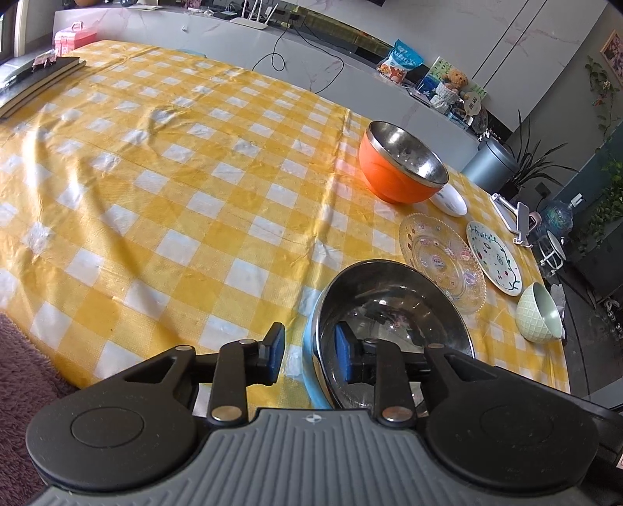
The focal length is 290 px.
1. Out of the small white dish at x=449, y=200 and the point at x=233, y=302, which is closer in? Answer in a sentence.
The point at x=233, y=302 is in front.
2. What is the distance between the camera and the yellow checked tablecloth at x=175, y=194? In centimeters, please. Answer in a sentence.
The yellow checked tablecloth at x=175, y=194 sits about 24.6 cm away.
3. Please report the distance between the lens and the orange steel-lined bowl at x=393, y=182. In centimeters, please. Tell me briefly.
Around 32.7 cm.
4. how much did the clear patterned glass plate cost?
i can't tell its price from a photo.
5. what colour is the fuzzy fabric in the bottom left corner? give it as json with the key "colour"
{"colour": "dark purple-brown"}
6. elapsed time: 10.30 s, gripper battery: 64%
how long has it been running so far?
10.30 s
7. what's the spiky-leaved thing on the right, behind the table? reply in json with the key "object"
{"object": "potted plant"}
